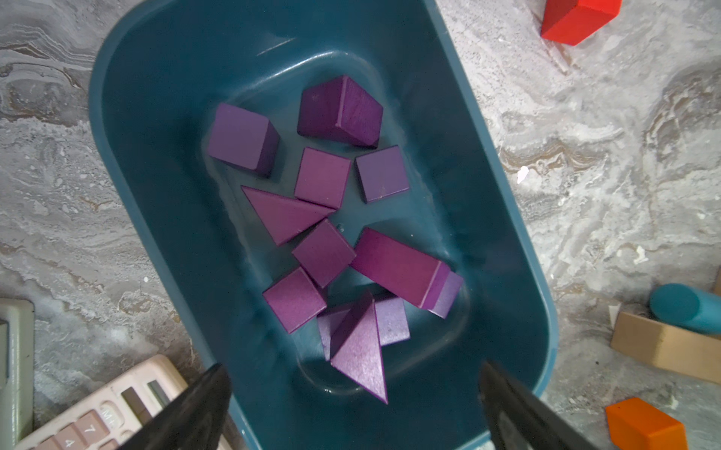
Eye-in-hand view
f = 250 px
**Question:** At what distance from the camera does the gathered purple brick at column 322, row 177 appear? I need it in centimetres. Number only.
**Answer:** 14.9

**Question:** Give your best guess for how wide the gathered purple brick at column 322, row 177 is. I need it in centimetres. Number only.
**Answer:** 2.9

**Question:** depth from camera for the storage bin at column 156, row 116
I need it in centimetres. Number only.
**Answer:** 13.6

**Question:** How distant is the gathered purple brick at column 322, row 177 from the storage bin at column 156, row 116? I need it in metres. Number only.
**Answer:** 0.093

